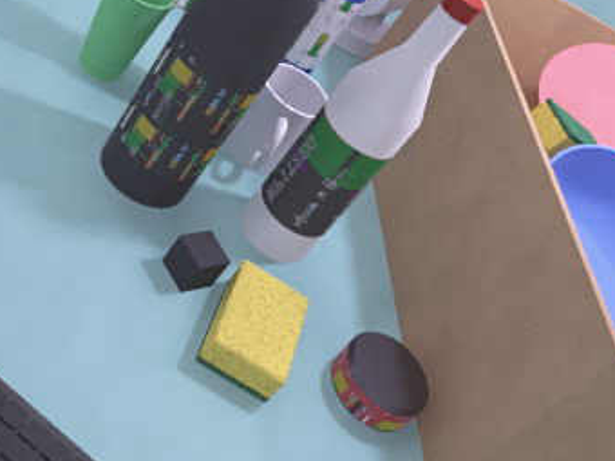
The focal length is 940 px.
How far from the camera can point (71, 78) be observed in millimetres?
894

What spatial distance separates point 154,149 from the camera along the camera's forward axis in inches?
31.28

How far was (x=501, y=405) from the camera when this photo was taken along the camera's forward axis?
0.762m

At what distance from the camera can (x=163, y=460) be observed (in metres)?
0.676

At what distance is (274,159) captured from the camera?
0.951 meters

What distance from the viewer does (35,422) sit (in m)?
0.618

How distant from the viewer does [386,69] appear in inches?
30.42

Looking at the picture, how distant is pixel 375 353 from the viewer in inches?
32.49
